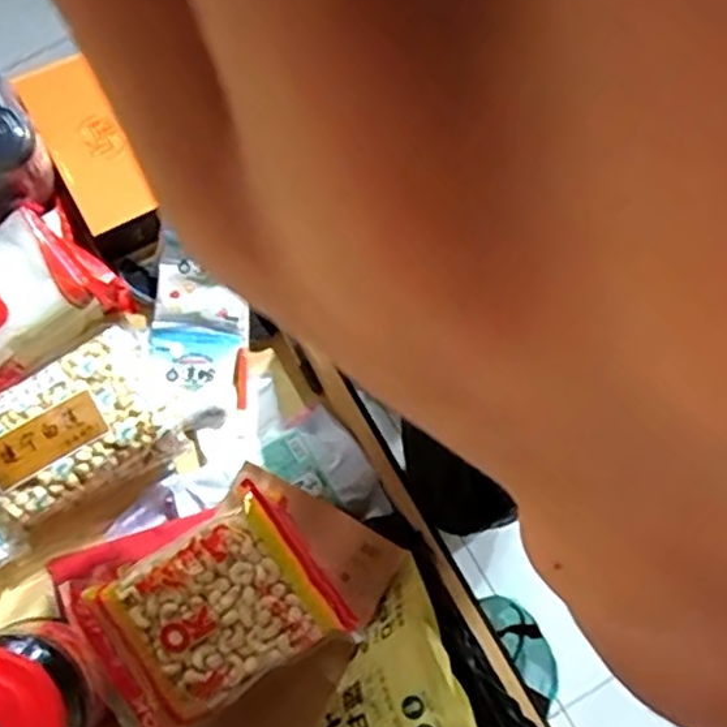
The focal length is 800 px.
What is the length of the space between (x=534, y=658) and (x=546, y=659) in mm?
30

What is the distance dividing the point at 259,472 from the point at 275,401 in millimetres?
89

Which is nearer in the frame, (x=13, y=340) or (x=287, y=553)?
(x=287, y=553)

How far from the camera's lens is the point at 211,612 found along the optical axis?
0.64 meters

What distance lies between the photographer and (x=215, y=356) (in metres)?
0.82

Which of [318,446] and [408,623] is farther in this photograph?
[318,446]

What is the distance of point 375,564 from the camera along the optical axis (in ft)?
2.49

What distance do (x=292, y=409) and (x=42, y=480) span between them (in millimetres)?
255

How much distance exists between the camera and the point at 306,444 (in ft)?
2.65

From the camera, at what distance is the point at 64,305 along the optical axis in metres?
0.75

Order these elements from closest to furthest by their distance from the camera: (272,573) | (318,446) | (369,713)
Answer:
1. (272,573)
2. (369,713)
3. (318,446)

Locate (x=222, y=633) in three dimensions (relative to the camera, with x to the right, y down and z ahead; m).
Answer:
(-0.114, 0.218, 0.642)

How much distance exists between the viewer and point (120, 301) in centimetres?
79.3

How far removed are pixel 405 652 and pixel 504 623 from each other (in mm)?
590

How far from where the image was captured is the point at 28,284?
0.73 meters

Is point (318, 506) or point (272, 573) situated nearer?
point (272, 573)

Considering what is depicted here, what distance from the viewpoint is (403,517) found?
0.81m

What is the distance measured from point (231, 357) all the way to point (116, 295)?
13.0cm

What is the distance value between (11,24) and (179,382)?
1442 mm

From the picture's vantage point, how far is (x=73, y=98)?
774 millimetres

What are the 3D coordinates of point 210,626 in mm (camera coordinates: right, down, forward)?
(-123, 211, 640)

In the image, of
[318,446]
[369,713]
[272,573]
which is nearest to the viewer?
[272,573]

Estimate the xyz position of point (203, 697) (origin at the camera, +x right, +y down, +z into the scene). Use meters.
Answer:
(-0.130, 0.272, 0.648)
